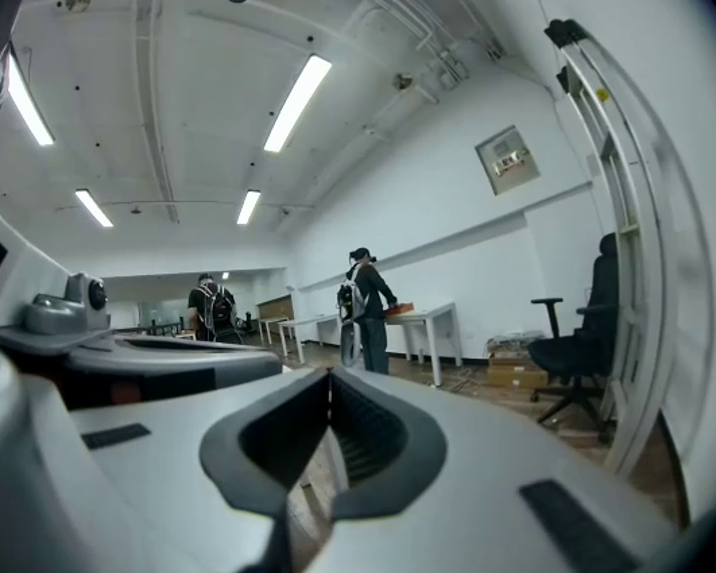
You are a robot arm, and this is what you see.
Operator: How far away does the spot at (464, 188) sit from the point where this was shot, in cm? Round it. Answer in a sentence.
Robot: The depth of the spot at (464, 188) is 184cm.
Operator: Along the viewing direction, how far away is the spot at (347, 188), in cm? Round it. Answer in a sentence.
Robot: Looking through the camera, the spot at (347, 188) is about 309cm away.
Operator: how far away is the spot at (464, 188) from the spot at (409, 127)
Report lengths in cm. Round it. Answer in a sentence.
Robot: The segment joining the spot at (409, 127) and the spot at (464, 188) has a length of 108cm.
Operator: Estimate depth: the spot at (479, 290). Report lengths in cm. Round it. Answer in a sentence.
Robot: Seen from the camera, the spot at (479, 290) lies at a depth of 200cm.
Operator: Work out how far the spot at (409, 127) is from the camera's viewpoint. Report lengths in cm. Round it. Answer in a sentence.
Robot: The spot at (409, 127) sits 209cm from the camera.
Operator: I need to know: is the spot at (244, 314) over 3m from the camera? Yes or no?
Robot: Yes.
